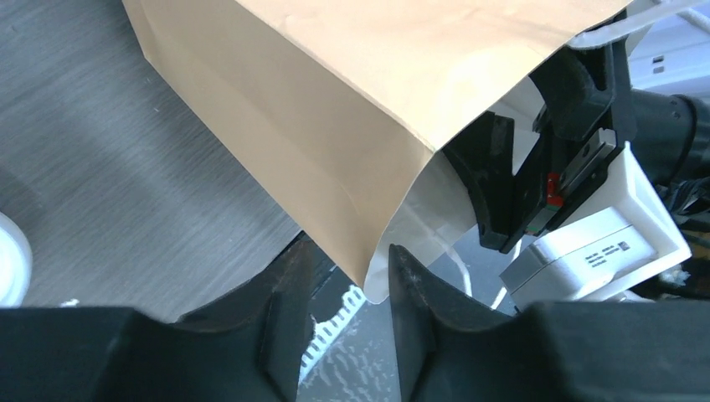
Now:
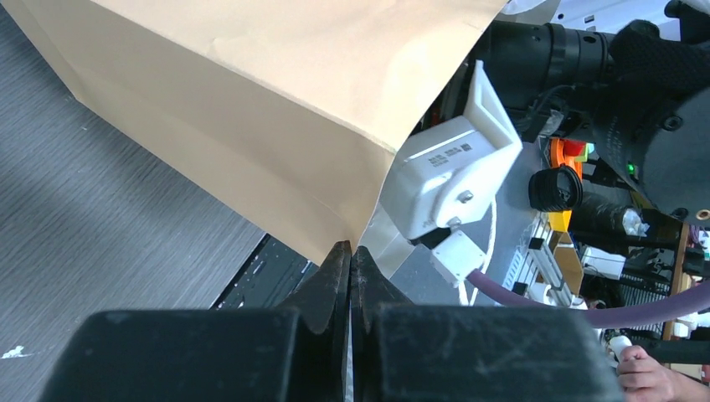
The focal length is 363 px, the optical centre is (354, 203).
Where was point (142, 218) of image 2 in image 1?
[194, 198]
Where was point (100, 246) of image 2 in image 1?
[154, 220]
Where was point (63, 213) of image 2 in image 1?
[127, 185]
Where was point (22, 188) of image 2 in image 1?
[97, 158]
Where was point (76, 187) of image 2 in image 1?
[141, 162]
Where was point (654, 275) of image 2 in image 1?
hidden
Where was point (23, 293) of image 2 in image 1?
[84, 252]
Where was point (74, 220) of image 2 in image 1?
[136, 193]
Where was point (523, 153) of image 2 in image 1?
hidden
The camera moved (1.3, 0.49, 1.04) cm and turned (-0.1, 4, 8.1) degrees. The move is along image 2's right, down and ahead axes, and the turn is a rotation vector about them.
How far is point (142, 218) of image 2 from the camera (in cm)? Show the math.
In image 1: (194, 198)
Lens distortion: small
Corrected for the turn = (194, 198) rotated by (0.1, -4, -8.1) degrees = (164, 222)
Shift in x = 164 − 142 = 22 px
Pixels from centre = 164 − 354 = -190 px
Depth = (focal length × move right − pixels from centre × move ahead) ÷ shift = (363 × 1.3 − (-190) × 1.04) ÷ 22 = (471.9 − (-197.6)) ÷ 22 = 669.5 ÷ 22 = 30.4 cm
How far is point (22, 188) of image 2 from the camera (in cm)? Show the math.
In image 1: (97, 158)
Lens distortion: small
Corrected for the turn = (97, 158) rotated by (0.1, -4, -8.1) degrees = (53, 195)
Shift in x = 53 − 22 = 31 px
Pixels from centre = 53 − 354 = -301 px
Depth = (focal length × move right − pixels from centre × move ahead) ÷ shift = (363 × 1.3 − (-301) × 1.04) ÷ 31 = (471.9 − (-313.04)) ÷ 31 = 784.94 ÷ 31 = 25.3 cm
